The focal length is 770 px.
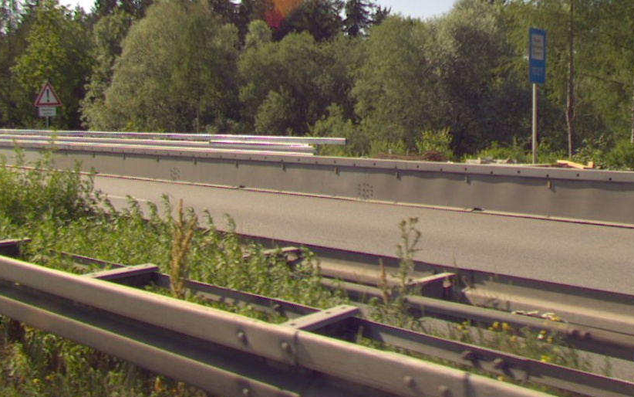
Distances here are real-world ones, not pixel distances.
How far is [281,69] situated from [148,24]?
18.2 metres

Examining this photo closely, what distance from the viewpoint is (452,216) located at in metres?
12.1

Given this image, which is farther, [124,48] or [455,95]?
[124,48]

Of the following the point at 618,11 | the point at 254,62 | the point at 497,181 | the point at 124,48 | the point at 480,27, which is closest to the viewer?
the point at 497,181

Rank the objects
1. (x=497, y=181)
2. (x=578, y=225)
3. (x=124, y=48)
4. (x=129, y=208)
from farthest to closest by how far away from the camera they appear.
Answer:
(x=124, y=48)
(x=129, y=208)
(x=497, y=181)
(x=578, y=225)

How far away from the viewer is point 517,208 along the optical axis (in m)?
12.1

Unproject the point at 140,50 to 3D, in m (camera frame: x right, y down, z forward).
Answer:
(-13.65, -11.19, 59.82)

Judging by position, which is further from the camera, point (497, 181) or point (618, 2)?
point (618, 2)

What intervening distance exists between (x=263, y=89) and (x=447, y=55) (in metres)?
16.8

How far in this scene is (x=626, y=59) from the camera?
75.6ft

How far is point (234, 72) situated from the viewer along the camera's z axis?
2220 inches

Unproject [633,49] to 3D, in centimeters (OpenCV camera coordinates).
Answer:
(956, -434, 2237)

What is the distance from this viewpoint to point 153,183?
1862cm

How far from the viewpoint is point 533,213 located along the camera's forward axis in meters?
11.8

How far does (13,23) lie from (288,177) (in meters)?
37.6

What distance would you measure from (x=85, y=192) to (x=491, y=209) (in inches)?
352

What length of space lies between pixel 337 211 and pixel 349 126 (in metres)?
34.2

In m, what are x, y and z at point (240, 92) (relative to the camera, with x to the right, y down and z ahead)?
(-5.14, -6.93, 51.70)

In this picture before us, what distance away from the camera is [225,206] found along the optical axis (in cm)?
1391

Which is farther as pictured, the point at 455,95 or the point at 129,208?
the point at 455,95

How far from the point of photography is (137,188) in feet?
57.3

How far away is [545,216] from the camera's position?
11.6 meters

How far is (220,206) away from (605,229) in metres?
6.60
